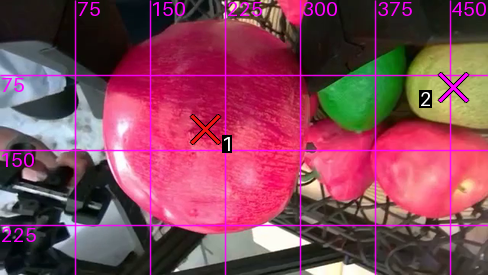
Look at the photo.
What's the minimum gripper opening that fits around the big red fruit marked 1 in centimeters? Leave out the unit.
6.7
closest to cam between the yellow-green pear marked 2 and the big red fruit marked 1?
big red fruit
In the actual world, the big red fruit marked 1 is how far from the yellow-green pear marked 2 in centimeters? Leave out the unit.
15.2
